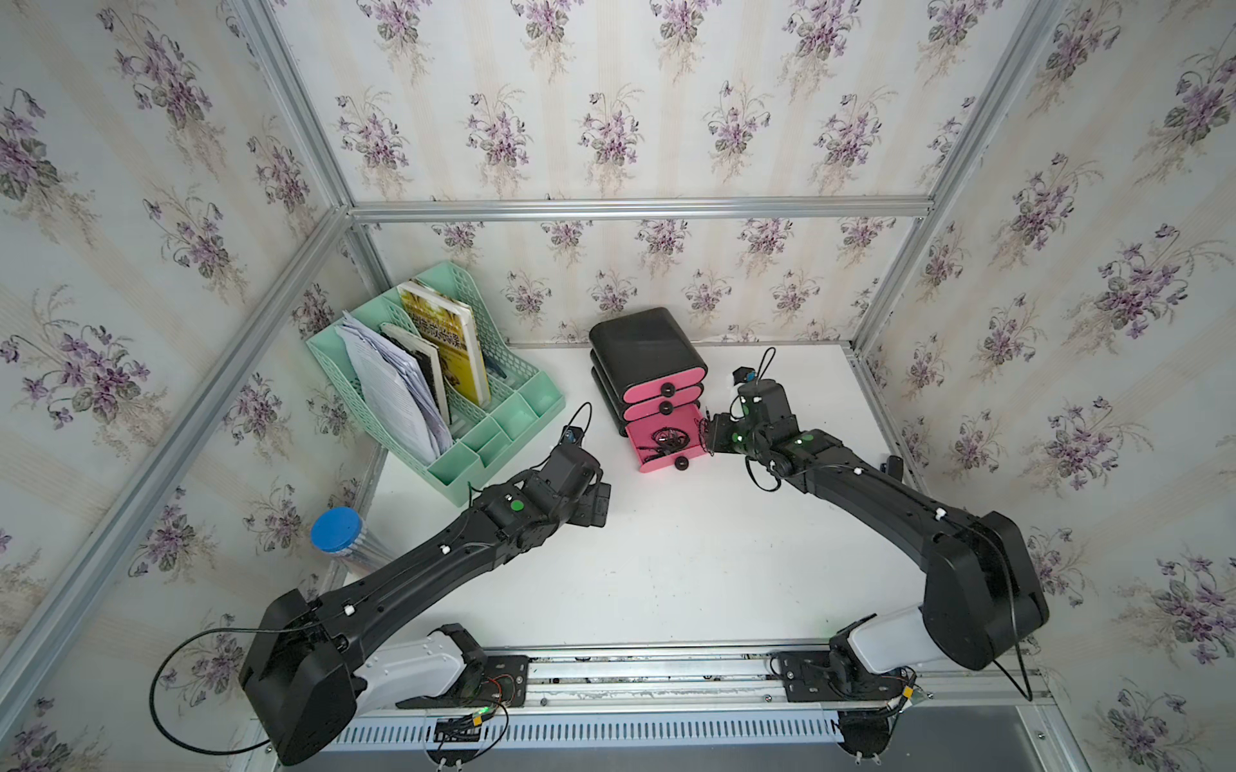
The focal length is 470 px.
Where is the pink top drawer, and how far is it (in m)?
(641, 393), 0.930 m
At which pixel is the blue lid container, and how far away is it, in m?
(347, 538), 0.702 m
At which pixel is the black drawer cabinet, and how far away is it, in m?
(629, 349), 0.997 m
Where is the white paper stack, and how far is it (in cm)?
(405, 405), 86.2 cm
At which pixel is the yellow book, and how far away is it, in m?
(452, 324), 0.922 m
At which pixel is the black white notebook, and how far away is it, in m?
(427, 355), 0.921 m
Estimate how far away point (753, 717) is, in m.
0.723
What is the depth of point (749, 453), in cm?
72.9
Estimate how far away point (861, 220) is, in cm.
102.0
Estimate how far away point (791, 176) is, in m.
0.945
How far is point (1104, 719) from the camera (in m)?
0.663
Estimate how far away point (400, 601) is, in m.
0.449
